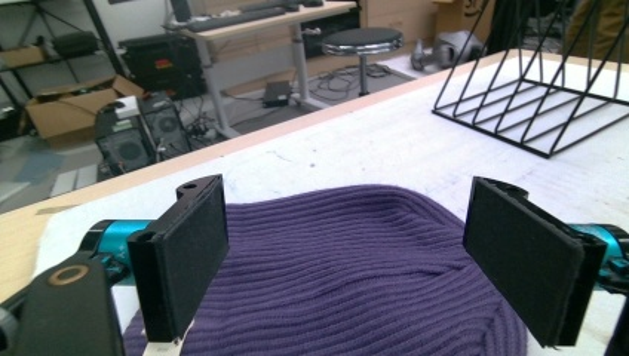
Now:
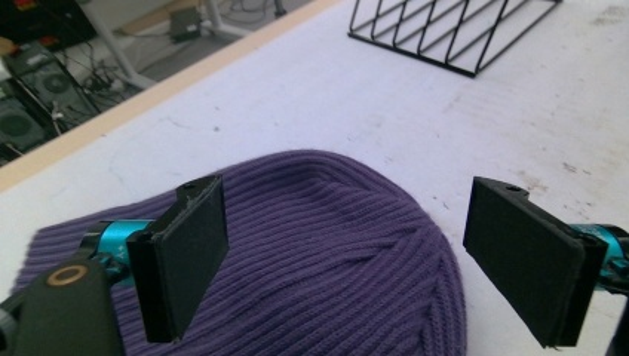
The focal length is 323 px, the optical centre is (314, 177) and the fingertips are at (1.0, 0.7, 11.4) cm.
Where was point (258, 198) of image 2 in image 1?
[346, 216]
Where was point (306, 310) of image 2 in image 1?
[383, 298]
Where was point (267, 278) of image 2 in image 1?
[352, 270]
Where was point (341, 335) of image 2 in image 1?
[413, 321]
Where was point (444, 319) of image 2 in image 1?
[505, 333]
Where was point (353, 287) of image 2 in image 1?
[424, 290]
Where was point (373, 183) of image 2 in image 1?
[447, 220]
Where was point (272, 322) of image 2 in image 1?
[354, 302]
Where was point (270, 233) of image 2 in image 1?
[355, 242]
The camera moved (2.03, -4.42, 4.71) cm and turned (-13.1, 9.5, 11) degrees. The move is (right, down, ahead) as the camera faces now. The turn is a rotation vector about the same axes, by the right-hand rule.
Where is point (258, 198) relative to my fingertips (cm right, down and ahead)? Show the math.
Same point in image 1: (346, 216)
Lens distortion: small
Corrected for the turn = (346, 216) rotated by (13.1, -9.5, -11) degrees = (292, 140)
Parallax in y = 140 - 198 = -58 px
Pixels from centre = 140 - 177 = -37 px
Depth = (focal length · move down - pixels from centre · move ahead) / parallax = (323 · (-4.42) - (-37) · 4.71) / (-58) = (-1427.66 - (-174.27)) / (-58) = -1253.39 / (-58) = 21.6 cm
Right of the camera = (x - centre x) · depth / focal length = (258 - 314) · 21.6 / 323 = -3.7 cm
Down from the camera = (y - centre y) · depth / focal length = (198 - 177) · 21.6 / 323 = 1.4 cm
Offset = (right, down, depth) - fingertips = (-3.7, 1.4, 21.6) - (1.0, 0.7, 11.4) = (-4.7, 0.7, 10.2) cm
Between the fingers? no
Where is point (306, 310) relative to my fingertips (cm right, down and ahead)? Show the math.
Same point in image 1: (383, 298)
Lens distortion: small
Corrected for the turn = (383, 298) rotated by (13.1, -9.5, -11) degrees = (340, 209)
Parallax in y = 209 - 310 = -101 px
Pixels from centre = 209 - 177 = 32 px
Depth = (focal length · move down - pixels from centre · move ahead) / parallax = (323 · (-4.42) - 32 · 4.71) / (-101) = (-1427.66 - 150.72) / (-101) = -1578.38 / (-101) = 15.6 cm
Right of the camera = (x - centre x) · depth / focal length = (306 - 314) · 15.6 / 323 = -0.4 cm
Down from the camera = (y - centre y) · depth / focal length = (310 - 177) · 15.6 / 323 = 6.4 cm
Offset = (right, down, depth) - fingertips = (-0.4, 6.4, 15.6) - (1.0, 0.7, 11.4) = (-1.4, 5.7, 4.2) cm
Between the fingers? no
